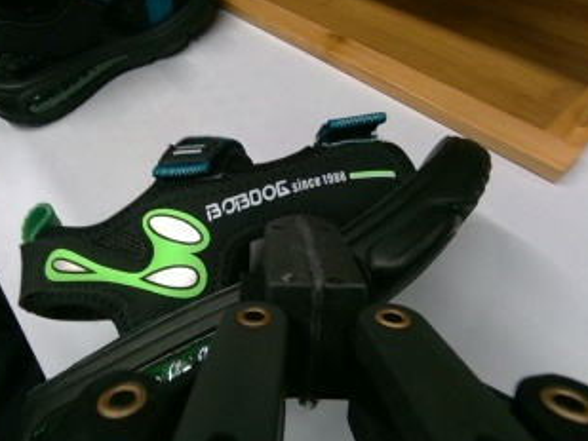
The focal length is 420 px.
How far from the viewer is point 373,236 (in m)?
0.10

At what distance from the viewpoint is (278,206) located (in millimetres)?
127

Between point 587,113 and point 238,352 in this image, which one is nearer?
point 238,352

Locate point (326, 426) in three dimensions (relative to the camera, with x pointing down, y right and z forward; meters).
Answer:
(0.082, 0.013, 0.165)

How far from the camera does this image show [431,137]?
0.803 feet

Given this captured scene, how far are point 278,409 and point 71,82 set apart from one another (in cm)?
29.5

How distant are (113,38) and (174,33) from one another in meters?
0.04

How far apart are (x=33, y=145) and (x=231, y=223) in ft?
0.74

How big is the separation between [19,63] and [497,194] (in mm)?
313

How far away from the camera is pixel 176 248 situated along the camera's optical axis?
0.414 ft

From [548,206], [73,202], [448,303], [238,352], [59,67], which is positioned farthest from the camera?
[59,67]

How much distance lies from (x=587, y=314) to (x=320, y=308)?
6.28 inches

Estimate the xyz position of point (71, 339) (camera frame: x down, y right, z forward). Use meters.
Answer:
(0.058, -0.107, 0.190)

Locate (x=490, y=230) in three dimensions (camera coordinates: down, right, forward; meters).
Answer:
(0.005, 0.094, 0.209)

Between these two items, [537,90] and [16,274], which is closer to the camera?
[16,274]

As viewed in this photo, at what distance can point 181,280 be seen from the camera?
4.62 inches

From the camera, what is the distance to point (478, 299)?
190mm

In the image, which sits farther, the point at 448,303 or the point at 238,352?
the point at 448,303

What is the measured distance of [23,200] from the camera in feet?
0.80

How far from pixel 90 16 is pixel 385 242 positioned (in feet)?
0.87

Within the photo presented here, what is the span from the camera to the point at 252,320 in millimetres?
72

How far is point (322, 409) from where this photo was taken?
169 millimetres

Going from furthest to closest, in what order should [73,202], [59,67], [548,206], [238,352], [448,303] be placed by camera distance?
[59,67] > [73,202] > [548,206] > [448,303] > [238,352]
